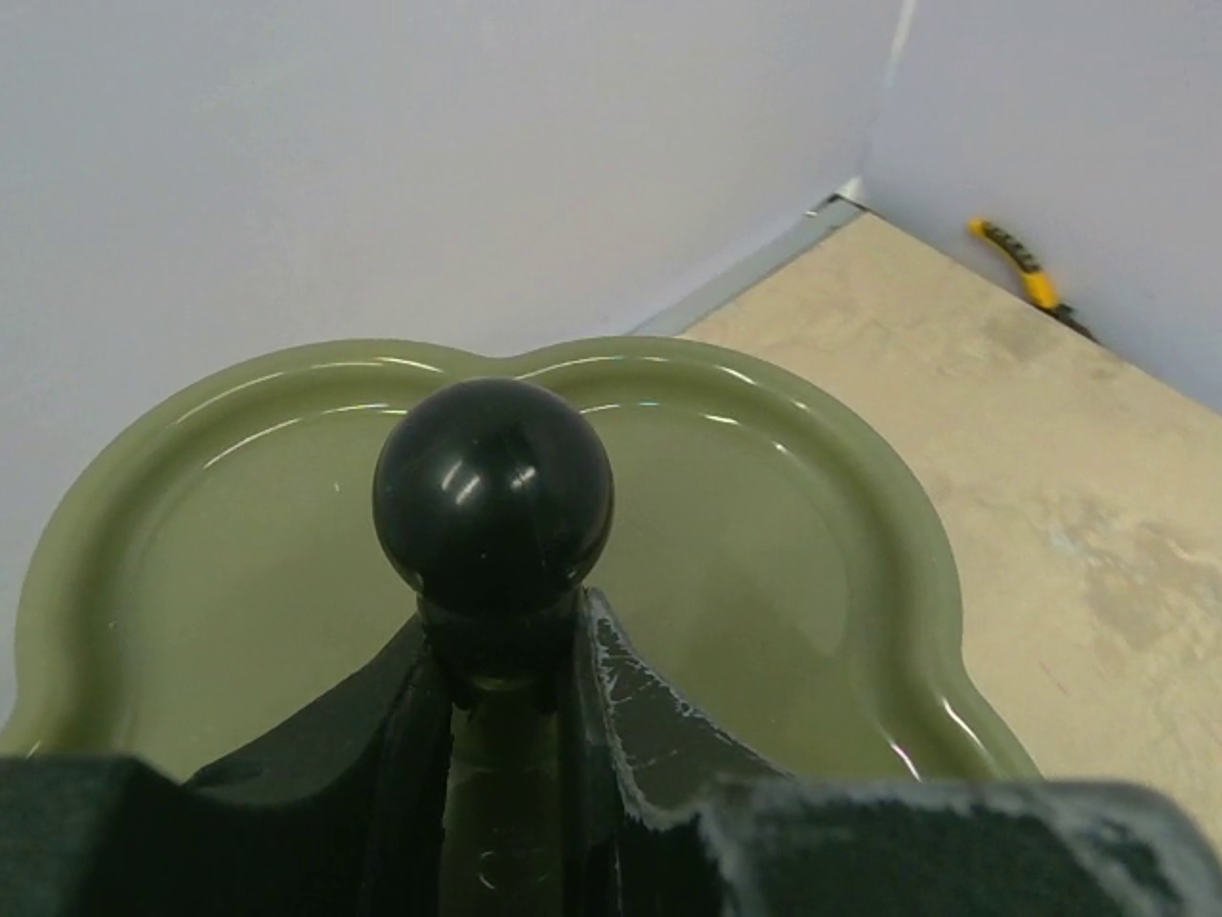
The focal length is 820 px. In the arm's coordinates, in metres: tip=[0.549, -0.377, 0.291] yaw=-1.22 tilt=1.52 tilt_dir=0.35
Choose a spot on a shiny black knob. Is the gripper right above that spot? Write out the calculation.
Shiny black knob: at (491, 501)
Where the gripper would land: (572, 911)
Gap right in the picture ≈ 0.003 m
Gap up in the picture ≈ -0.021 m, after correcting for the viewing angle (in raw pixels, the point is above the landing spot)
Picture right, in the arm's axes = (cos(yaw), sin(yaw)) = (cos(-1.22), sin(-1.22)) = (0.344, -0.939)
Picture up, in the arm's axes = (-sin(yaw), cos(yaw)) = (0.939, 0.344)
Move = gap right × picture right + gap up × picture up = 0.003 × (0.344, -0.939) + (-0.021) × (0.939, 0.344) = (-0.019, -0.010) m
New position = tip + move = (0.549, -0.377) + (-0.019, -0.010) = (0.530, -0.387) m
Length of the move = √((-0.019)² + (-0.010)²) = 0.021 m
Lined up (within 0.02 m)? 0.021 ≥ 0.02, so no
